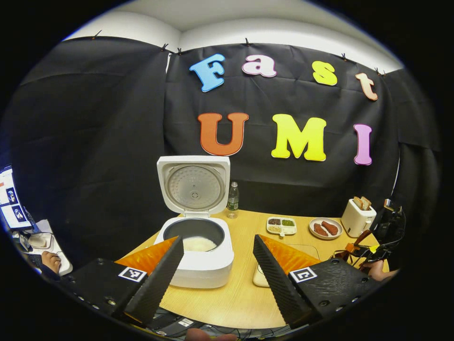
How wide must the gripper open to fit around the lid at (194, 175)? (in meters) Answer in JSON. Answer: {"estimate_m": 0.215}
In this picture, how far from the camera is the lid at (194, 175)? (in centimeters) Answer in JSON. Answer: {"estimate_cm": 44.6}
